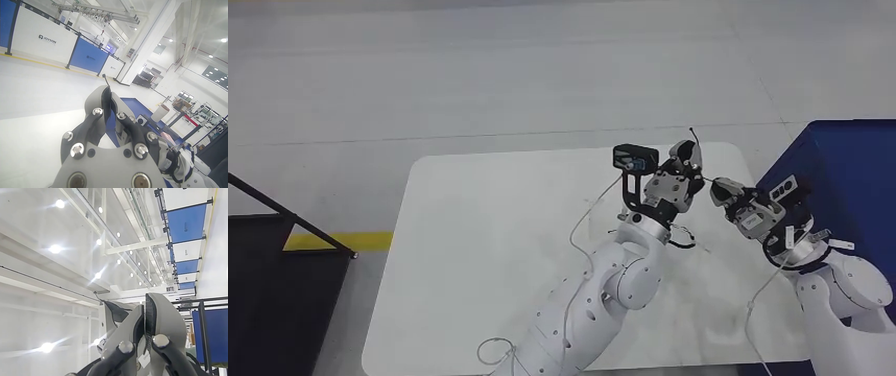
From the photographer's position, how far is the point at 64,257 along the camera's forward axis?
16.381 ft

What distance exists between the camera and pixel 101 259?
20.065 ft

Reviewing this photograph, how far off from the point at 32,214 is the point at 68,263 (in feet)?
4.929

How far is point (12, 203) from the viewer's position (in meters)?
4.073

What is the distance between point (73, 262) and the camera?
17.175 ft

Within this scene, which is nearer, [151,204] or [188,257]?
[188,257]

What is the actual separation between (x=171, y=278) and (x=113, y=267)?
8.579 feet

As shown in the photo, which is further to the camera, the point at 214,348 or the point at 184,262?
the point at 184,262

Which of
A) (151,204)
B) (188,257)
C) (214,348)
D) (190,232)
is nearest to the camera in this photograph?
(214,348)

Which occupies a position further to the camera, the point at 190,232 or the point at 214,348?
the point at 190,232

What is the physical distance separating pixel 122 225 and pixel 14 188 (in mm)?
3782

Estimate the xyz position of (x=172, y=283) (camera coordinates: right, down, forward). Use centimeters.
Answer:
(270.5, 5.9, 664.2)

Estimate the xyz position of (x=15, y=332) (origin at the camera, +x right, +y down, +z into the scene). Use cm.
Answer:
(-220.2, 113.2, 359.9)

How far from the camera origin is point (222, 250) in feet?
10.074

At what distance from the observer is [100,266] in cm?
607.8

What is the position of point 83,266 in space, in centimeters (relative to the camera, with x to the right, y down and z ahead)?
(-95.4, -49.6, 551.5)

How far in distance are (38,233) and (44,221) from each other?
39.4 cm

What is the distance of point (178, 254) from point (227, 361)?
455.3 cm

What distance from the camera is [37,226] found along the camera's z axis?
4.477 meters

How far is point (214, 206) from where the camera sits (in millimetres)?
3428

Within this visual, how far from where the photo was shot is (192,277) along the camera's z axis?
5945mm

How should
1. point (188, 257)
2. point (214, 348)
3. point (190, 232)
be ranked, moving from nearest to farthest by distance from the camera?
point (214, 348) → point (190, 232) → point (188, 257)

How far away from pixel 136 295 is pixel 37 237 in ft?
12.537
